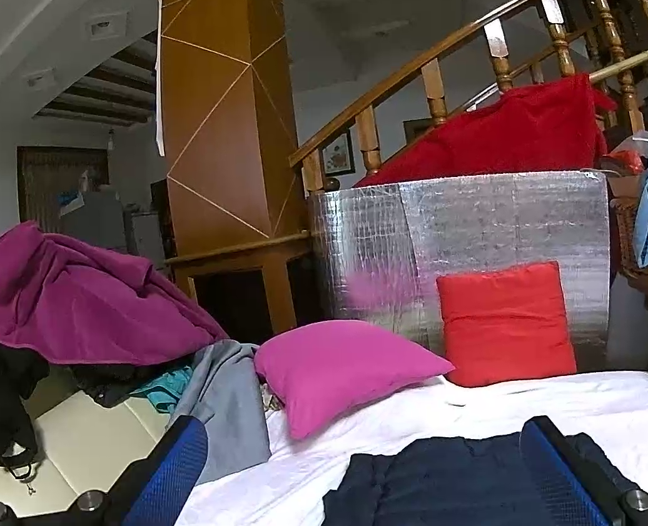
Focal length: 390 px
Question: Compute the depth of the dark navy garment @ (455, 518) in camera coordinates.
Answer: 15.7 in

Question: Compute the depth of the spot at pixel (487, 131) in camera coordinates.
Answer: 43.0 in

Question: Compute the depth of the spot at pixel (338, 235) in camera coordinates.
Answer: 50.2 in

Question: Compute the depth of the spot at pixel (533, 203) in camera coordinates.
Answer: 41.7 in

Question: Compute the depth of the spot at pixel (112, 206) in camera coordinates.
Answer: 151.9 in

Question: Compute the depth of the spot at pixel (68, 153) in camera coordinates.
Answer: 148.6 in

